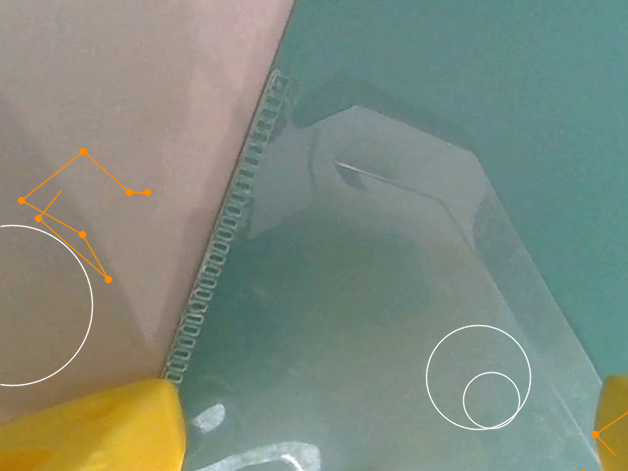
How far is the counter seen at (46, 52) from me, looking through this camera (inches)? About 3.2 in.
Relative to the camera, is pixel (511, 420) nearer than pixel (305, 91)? No.
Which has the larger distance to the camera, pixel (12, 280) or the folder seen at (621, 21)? The folder seen at (621, 21).
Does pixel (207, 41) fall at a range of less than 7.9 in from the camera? Yes.
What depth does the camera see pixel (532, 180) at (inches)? About 4.4 in.
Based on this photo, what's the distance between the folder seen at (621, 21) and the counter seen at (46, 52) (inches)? About 4.1 in.
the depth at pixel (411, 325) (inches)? About 4.4 in.
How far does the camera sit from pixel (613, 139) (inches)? About 4.6 in.
